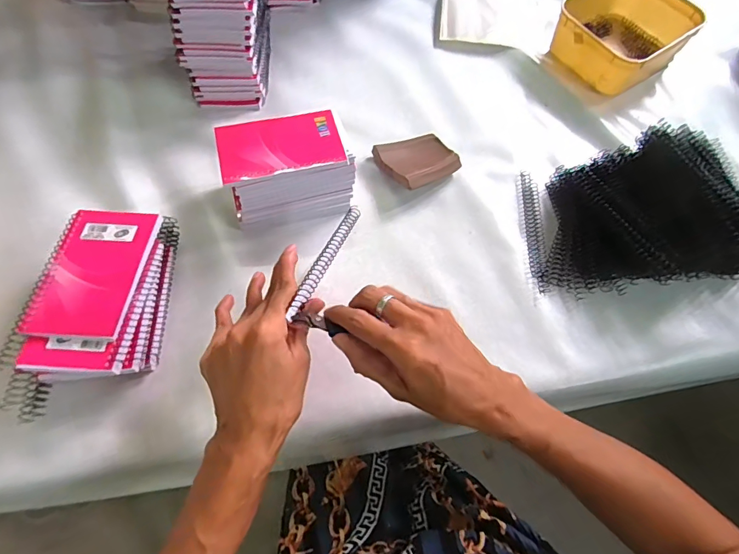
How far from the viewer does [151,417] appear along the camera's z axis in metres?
0.40

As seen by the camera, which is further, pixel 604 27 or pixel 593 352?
pixel 604 27

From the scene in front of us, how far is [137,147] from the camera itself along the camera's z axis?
1.824 ft

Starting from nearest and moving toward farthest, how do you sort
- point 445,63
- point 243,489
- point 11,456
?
1. point 243,489
2. point 11,456
3. point 445,63

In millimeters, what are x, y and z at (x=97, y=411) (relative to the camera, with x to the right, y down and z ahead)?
(-243, 120, 394)

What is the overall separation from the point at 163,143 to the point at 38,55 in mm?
267

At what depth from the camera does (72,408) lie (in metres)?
0.40

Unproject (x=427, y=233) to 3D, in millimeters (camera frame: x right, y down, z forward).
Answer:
(71, -53, 499)

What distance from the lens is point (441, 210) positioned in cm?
51.4

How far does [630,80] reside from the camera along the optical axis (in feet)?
1.93

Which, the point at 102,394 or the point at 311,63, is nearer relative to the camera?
the point at 102,394

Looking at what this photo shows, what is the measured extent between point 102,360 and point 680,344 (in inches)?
22.03

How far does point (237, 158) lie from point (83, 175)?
23.1 centimetres

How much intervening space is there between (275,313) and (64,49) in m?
0.62

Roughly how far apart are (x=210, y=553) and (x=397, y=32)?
728 mm

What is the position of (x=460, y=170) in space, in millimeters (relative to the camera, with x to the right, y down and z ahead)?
(121, -141, 540)

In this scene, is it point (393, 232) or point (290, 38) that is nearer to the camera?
point (393, 232)

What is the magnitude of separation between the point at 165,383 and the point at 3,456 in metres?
0.14

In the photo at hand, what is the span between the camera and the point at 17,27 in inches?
25.50

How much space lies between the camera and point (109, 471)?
0.38 m

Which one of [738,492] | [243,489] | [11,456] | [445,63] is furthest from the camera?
[738,492]

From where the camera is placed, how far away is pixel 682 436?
1233 millimetres

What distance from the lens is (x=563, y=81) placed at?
0.63 meters
